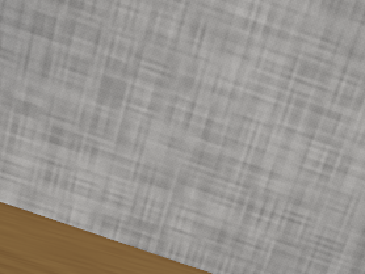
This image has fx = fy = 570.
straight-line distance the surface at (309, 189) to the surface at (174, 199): 4 centimeters
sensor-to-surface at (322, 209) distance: 16 centimeters
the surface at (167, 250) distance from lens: 17 centimeters
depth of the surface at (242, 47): 16 centimeters
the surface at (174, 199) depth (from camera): 17 centimeters
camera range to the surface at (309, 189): 16 centimeters
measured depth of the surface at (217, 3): 16 centimeters
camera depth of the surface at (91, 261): 18 centimeters
